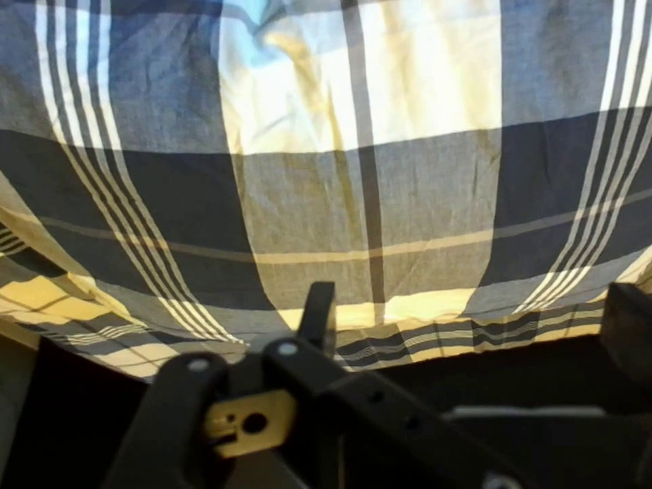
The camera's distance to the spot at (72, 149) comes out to two hundred ninety-six millimetres.
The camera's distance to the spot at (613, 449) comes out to eighty-one millimetres.
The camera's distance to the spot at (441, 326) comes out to one thousand seventy-five millimetres.
